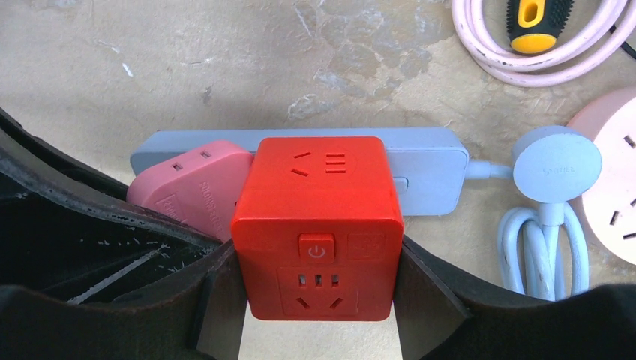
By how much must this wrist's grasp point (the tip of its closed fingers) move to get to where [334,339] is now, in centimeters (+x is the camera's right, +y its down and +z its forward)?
(0.8, 7.6, 6.6)

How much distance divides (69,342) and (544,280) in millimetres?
199

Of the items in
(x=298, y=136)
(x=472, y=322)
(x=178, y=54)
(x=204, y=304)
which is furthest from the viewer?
(x=178, y=54)

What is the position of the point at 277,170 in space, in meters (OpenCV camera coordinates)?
(-0.019, -0.006, 0.130)

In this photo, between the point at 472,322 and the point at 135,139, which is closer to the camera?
the point at 472,322

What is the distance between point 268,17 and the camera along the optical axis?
0.642ft

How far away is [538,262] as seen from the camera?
6.56 inches

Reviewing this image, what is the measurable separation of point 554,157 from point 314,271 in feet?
0.405

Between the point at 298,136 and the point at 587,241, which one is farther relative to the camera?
the point at 587,241

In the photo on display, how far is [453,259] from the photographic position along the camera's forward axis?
0.675ft

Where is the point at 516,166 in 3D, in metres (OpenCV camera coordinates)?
(0.094, -0.009, 0.158)

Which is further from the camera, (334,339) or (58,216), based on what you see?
(334,339)

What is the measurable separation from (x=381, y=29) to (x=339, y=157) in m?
0.103

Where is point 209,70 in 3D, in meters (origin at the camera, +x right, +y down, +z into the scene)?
(-0.071, -0.070, 0.200)

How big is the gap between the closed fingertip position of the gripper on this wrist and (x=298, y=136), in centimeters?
4.9

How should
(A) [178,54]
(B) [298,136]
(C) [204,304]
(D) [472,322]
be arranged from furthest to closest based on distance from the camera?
(A) [178,54], (B) [298,136], (C) [204,304], (D) [472,322]

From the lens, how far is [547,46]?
0.171 m

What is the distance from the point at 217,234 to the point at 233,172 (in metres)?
0.031

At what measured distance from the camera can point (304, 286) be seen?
125 millimetres

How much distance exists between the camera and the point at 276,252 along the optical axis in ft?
0.377

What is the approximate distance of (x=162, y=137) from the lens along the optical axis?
0.565ft

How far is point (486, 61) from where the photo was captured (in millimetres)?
182

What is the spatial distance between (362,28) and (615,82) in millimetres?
153

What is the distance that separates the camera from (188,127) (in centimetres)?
20.4

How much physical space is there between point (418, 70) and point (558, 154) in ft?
0.288

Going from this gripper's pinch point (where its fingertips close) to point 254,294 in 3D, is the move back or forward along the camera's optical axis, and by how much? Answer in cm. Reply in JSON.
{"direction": "back", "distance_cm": 2.0}

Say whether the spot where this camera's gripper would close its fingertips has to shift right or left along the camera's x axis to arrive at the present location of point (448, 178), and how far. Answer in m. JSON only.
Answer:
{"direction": "right", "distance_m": 0.065}
